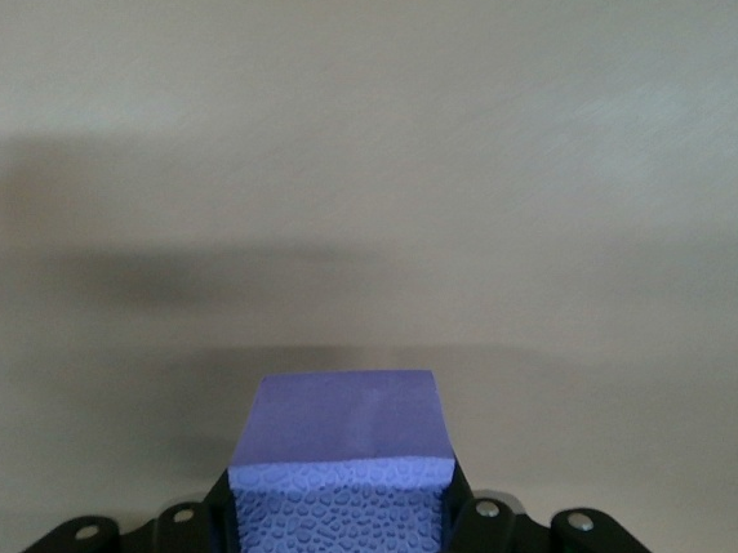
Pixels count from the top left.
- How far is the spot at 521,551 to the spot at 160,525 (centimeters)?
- 7.9 centimetres.
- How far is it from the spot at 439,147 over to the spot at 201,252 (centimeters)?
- 12.6 centimetres.
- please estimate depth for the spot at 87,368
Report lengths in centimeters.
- 26.3 centimetres.
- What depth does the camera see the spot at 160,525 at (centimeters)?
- 11.0 centimetres.
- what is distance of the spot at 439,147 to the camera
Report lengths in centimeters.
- 23.2 centimetres.
